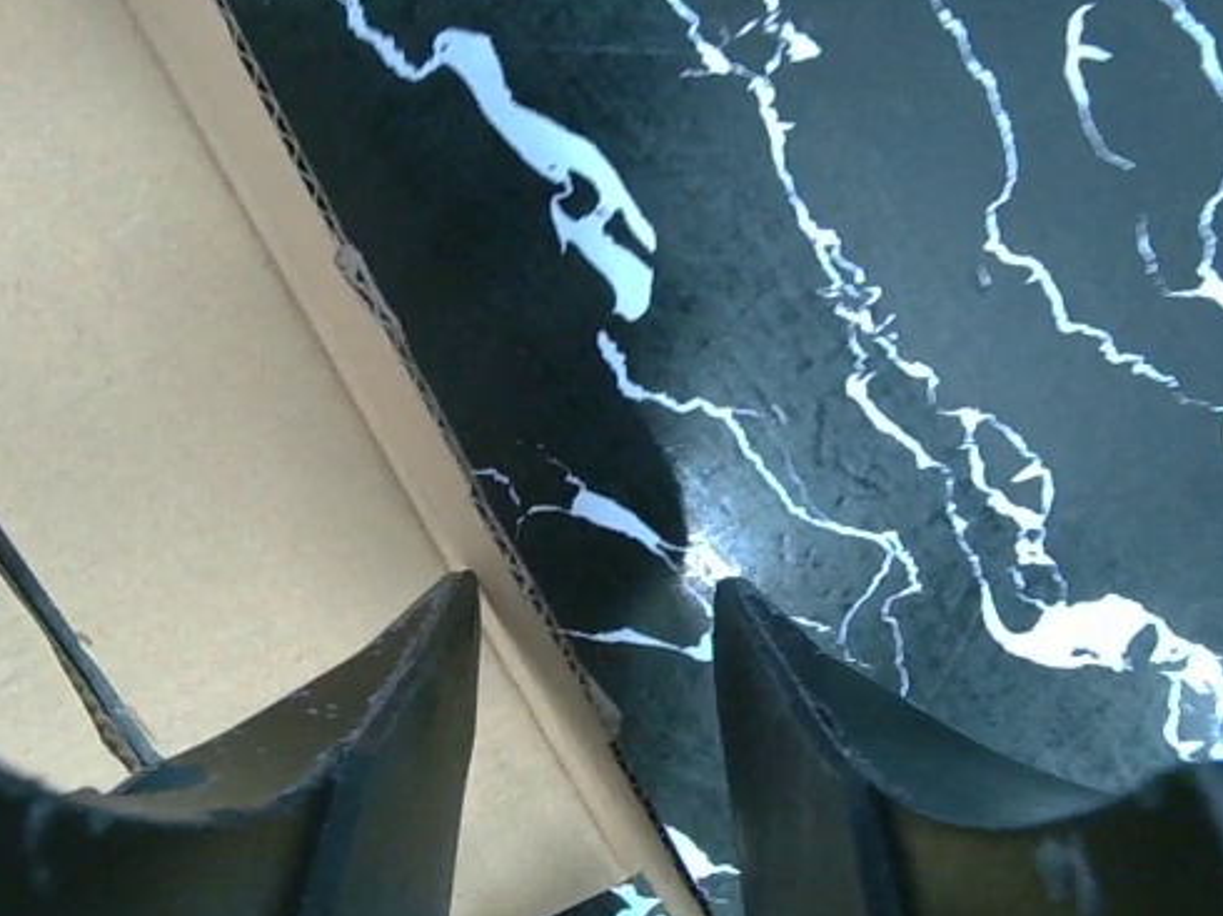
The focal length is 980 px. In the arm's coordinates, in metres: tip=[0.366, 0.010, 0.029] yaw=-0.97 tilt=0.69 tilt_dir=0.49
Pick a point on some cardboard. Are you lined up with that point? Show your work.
Cardboard: at (56, 203)
Spot straight below the gripper: (585, 566)
Gap right in the image: about -0.080 m
Gap up in the image: about 0.061 m
Image right, in the arm's axes = (cos(yaw), sin(yaw)) = (cos(-0.97), sin(-0.97)) = (0.565, -0.825)
Image up, in the arm's axes = (-sin(yaw), cos(yaw)) = (0.825, 0.565)
Move = gap right * image right + gap up * image up = -0.080 * (0.565, -0.825) + 0.061 * (0.825, 0.565) = (0.005, 0.100) m
Goal = tip + move = (0.366, 0.010) + (0.005, 0.100) = (0.371, 0.110) m
Length of the move = sqrt(0.005^2 + 0.100^2) = 0.100 m
Lined up (within 0.02 m)? 0.100 >= 0.02, so no
